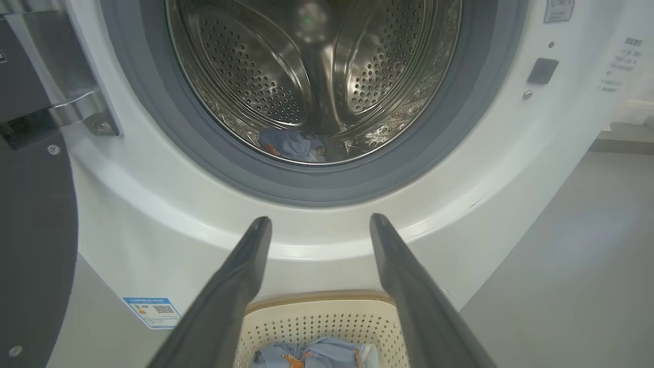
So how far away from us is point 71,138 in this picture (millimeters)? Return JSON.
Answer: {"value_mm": 203}
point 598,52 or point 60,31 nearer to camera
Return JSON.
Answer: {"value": "point 60,31"}
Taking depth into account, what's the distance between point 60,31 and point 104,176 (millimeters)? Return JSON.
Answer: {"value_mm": 128}
